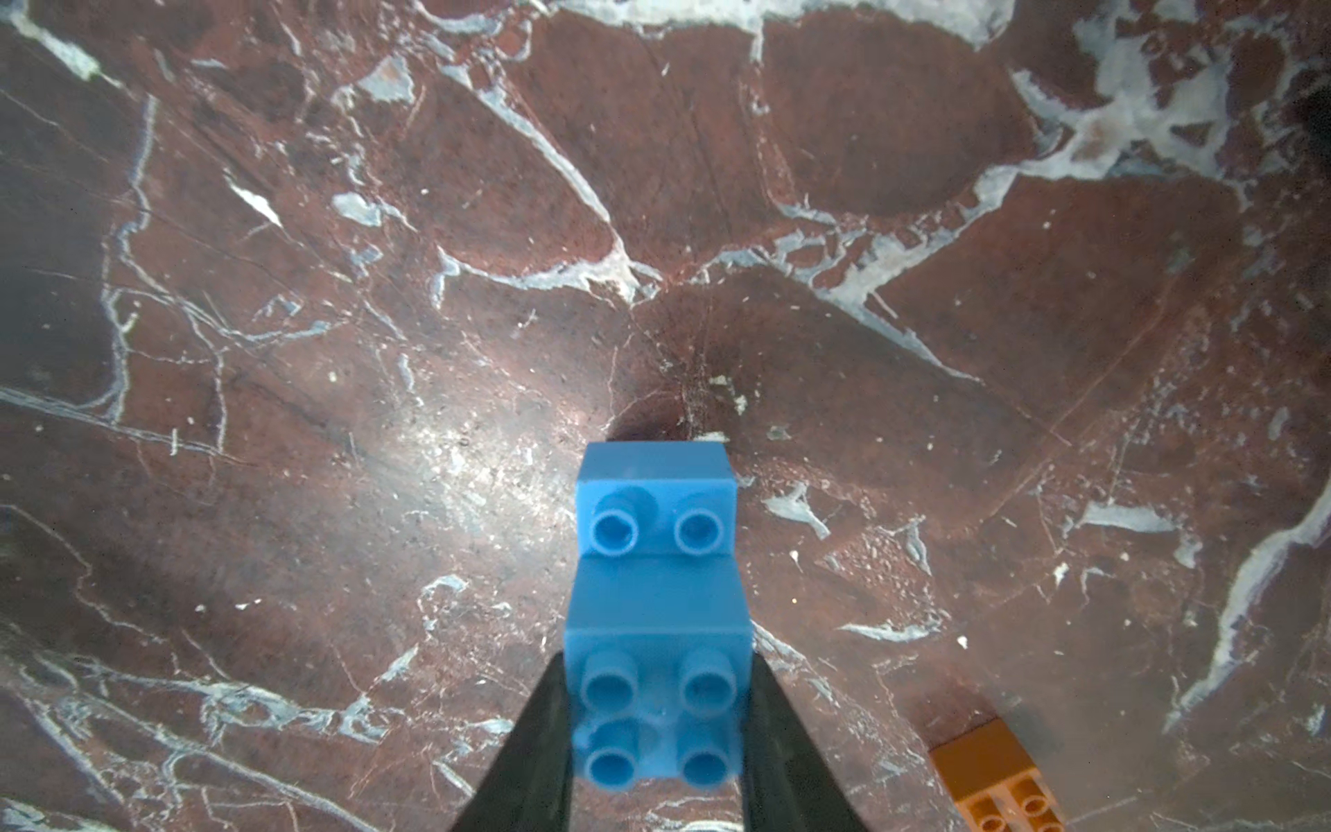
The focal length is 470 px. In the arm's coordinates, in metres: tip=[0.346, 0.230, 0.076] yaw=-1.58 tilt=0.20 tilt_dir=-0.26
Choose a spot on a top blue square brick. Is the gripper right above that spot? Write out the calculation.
Top blue square brick: at (654, 489)
Spot straight below the gripper: (657, 675)
Offset right in the picture ≈ 0.000 m
Offset up in the picture ≈ 0.036 m
Picture right, in the arm's axes = (cos(yaw), sin(yaw)) = (cos(-1.58), sin(-1.58)) = (-0.009, -1.000)
Picture up, in the arm's axes = (-sin(yaw), cos(yaw)) = (1.000, -0.009)
Move = offset right × picture right + offset up × picture up = 0.000 × (-0.009, -1.000) + 0.036 × (1.000, -0.009) = (0.036, 0.000) m
Target = tip + move = (0.346, 0.230) + (0.036, 0.000) = (0.382, 0.230) m
Length of the move = √(0.036² + 0.000²) = 0.036 m
Lined up (within 0.02 m)? 0.036 ≥ 0.02, so no
